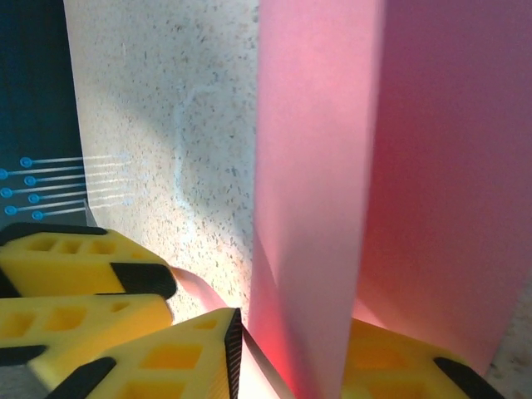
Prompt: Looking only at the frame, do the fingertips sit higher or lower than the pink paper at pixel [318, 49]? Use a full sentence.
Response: In the frame, the fingertips appear lower than the pink paper at pixel [318, 49].

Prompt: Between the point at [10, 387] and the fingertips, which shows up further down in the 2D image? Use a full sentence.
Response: The point at [10, 387] is further down in the 2D image.

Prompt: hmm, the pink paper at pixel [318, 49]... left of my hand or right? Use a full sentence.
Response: To reach the pink paper at pixel [318, 49], the hand has to go right.

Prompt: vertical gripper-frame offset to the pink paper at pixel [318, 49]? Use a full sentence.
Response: For the arm to point straight at the pink paper at pixel [318, 49], its up/down shift in the gripper's own frame is 7.0cm up.

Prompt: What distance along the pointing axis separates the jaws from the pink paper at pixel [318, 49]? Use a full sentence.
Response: For the fingertips to be even with the pink paper at pixel [318, 49], the arm must advance 4.2cm.

